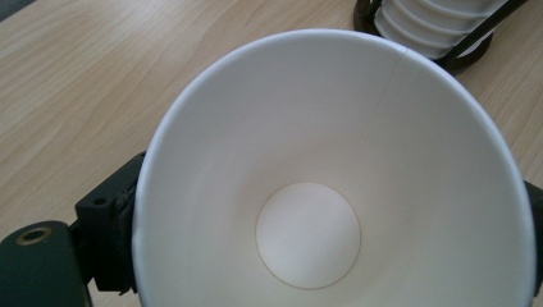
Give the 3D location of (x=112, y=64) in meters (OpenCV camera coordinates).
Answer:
(-0.124, -0.069, 0.214)

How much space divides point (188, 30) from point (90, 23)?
81 mm

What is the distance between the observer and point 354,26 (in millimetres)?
228

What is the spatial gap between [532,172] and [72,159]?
1.051 ft

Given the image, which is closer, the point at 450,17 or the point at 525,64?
the point at 450,17

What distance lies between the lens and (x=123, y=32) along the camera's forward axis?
0.224 metres

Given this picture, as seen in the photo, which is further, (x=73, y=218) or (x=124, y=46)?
(x=124, y=46)

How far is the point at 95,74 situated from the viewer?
211mm

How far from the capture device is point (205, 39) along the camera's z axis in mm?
223

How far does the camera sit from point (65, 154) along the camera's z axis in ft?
0.630

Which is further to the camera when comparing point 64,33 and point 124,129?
point 64,33

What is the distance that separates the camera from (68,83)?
20.9 cm

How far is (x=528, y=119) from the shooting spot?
206 mm

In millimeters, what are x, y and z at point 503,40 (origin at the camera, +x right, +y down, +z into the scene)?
(191, -93, 227)

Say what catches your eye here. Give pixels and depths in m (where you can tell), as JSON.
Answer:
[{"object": "stacked-cup holder", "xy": [442, 26], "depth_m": 0.174}, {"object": "white paper cup", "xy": [333, 166]}, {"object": "counter", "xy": [83, 83], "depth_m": 0.209}]

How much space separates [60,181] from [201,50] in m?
0.137

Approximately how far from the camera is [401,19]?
0.187m

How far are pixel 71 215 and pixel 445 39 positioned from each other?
10.67 inches
